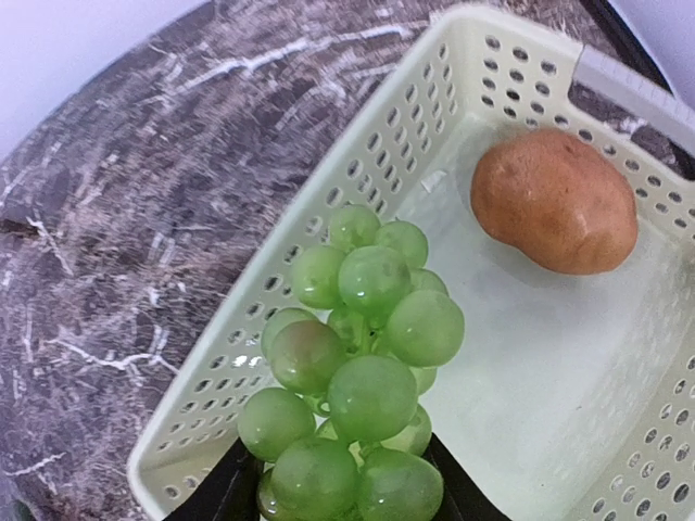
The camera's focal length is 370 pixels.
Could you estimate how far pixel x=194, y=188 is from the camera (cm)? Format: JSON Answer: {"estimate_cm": 27.3}
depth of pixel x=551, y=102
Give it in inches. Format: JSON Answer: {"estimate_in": 6.1}
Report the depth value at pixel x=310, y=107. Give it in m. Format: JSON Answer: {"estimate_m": 0.254}
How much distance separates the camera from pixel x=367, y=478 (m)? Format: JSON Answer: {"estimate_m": 0.061}
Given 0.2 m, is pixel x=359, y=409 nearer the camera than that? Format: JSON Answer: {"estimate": true}
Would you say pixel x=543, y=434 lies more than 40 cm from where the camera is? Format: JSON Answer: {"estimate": false}
